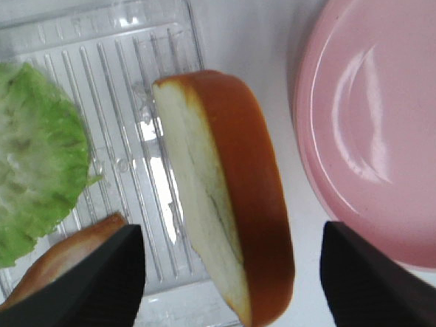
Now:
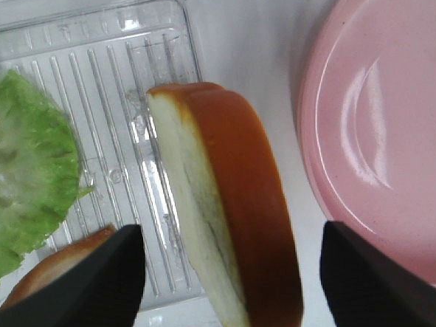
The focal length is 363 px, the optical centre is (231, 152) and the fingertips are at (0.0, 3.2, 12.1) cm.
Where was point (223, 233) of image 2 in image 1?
[224, 201]
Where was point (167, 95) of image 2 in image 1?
[173, 82]
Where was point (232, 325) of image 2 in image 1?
[231, 293]
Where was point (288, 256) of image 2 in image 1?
[281, 224]
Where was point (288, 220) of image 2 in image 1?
[281, 192]
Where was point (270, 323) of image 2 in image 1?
[265, 285]
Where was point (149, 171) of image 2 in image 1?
[154, 160]
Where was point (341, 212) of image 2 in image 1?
[335, 200]
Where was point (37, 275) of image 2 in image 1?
[49, 259]
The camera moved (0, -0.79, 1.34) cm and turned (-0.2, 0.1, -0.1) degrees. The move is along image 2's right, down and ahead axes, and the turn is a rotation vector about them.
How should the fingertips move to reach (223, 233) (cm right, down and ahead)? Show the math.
In image 1: (224, 201)
Lens distortion: small
Corrected for the turn = (224, 201) rotated by (0.2, -0.1, 0.1) degrees = (223, 200)
Shift in y = 200 - 233 = -33 px
Pixels from centre = 200 - 152 = 48 px
Depth = (focal length * move down - pixels from centre * move ahead) / shift = (363 * (-0.79) - 48 * 1.34) / (-33) = (-286.77 - 64.32) / (-33) = -351.09 / (-33) = 10.6 cm
Right of the camera = (x - centre x) * depth / focal length = (223 - 231) * 10.6 / 363 = -0.2 cm
Down from the camera = (y - centre y) * depth / focal length = (233 - 152) * 10.6 / 363 = 2.4 cm
Offset = (right, down, depth) - fingertips = (-0.2, 2.4, 10.6) - (0.0, 3.2, 12.1) = (-0.2, -0.8, -1.5) cm
Between the fingers? maybe
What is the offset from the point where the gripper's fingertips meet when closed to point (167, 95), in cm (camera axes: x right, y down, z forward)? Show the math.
In image 1: (173, 82)
Lens distortion: small
Corrected for the turn = (173, 82) rotated by (0.2, -0.1, 0.1) degrees = (172, 81)
Shift in y = 81 - 95 = -14 px
Pixels from centre = 81 - 152 = -71 px
Depth = (focal length * move down - pixels from centre * move ahead) / shift = (363 * (-0.79) - (-71) * 1.34) / (-14) = (-286.77 - (-95.14)) / (-14) = -191.63 / (-14) = 13.7 cm
Right of the camera = (x - centre x) * depth / focal length = (167 - 231) * 13.7 / 363 = -2.4 cm
Down from the camera = (y - centre y) * depth / focal length = (95 - 152) * 13.7 / 363 = -2.2 cm
Offset = (right, down, depth) - fingertips = (-2.4, -2.2, 13.7) - (0.0, 3.2, 12.1) = (-2.4, -5.4, 1.6) cm
Between the fingers? no
